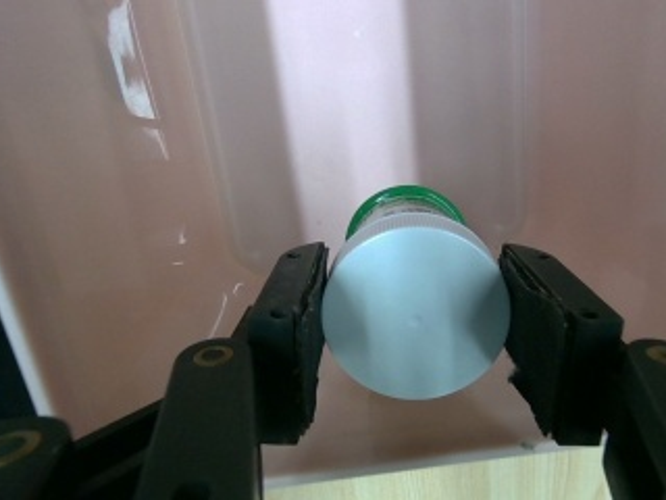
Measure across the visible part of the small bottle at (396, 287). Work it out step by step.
Physical size ≈ 3.6 cm
Edges: (336, 262), (506, 334)
Size in the image = √((506 − 336)² + (334 − 262)²) = 185 px
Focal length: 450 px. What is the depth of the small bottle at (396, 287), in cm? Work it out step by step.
Depth = focal length × physical size ÷ size in the image = 450 × 3.6 ÷ 185 = 8.8 cm
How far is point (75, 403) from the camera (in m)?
0.098
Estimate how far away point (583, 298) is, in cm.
7.5
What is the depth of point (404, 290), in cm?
8.7
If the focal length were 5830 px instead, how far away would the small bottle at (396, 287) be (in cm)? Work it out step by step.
Depth = focal length × physical size ÷ size in the image = 5830 × 3.6 ÷ 185 = 113.4 cm
